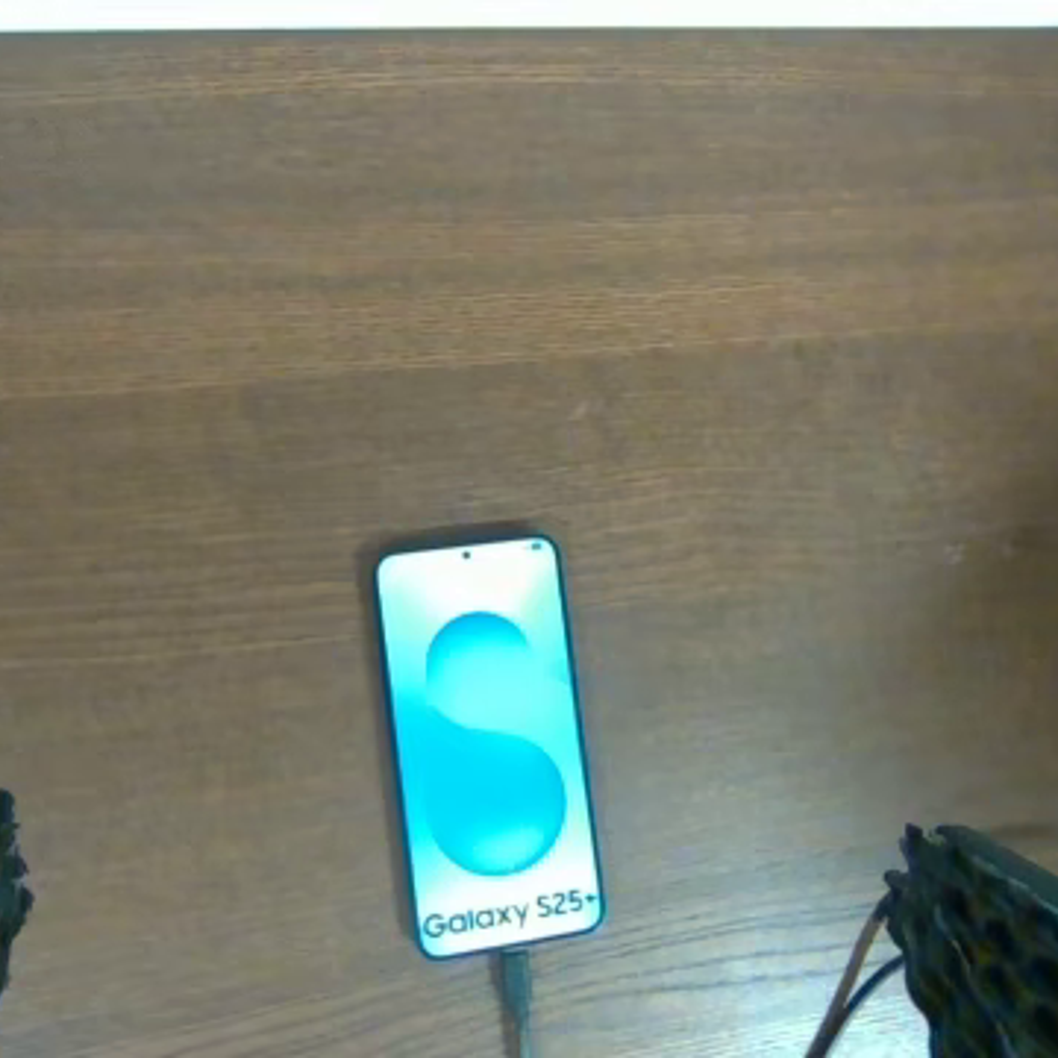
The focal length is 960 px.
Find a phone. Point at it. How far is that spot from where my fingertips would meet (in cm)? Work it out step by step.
Where the fingertips would meet: pixel (465, 869), depth ≈ 9.5 cm
Phone: pixel (468, 598), depth ≈ 37.8 cm
Ahead = object depth − fingertip depth = 37.8 − 9.5 = 28.3 cm
Right of the fingertips ≈ -0.2 cm
Down from the fingertips ≈ -0.7 cm
Straight-line distance = √(ahead² + right² + down²) = √(28.3² + (-0.2)² + (-0.7)²) = 28.3 cm
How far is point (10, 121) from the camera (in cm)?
37.3
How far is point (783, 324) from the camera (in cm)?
42.6
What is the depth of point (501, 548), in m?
0.382
